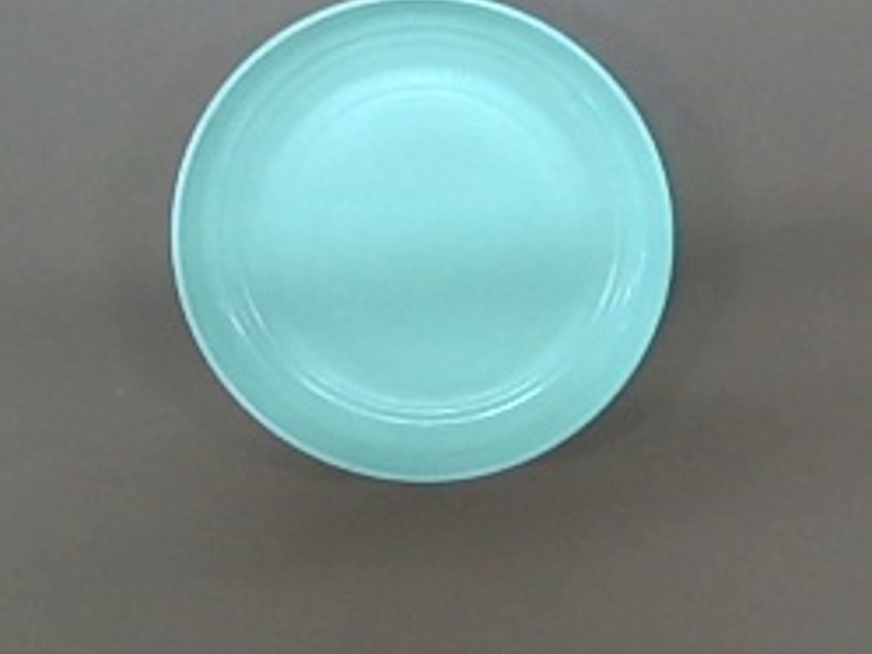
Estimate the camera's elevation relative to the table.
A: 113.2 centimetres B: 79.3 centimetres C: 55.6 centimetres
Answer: C
